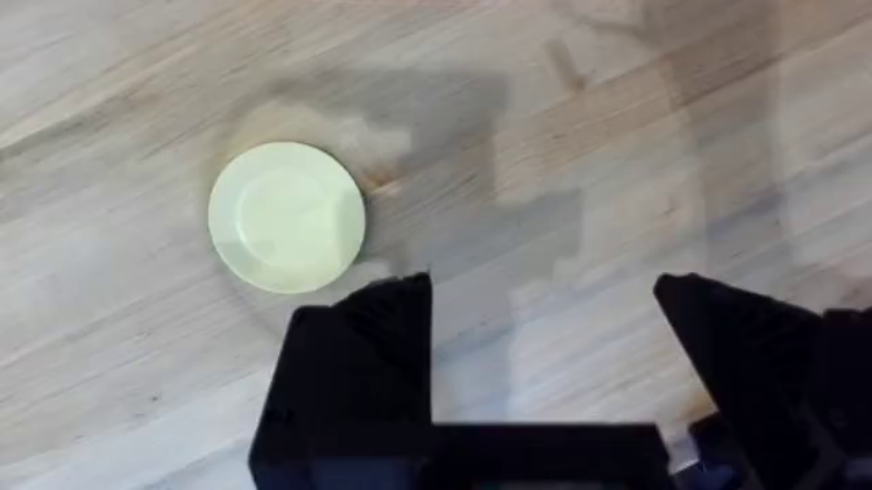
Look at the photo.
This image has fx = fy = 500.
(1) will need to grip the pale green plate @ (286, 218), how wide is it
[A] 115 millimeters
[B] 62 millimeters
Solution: [A]
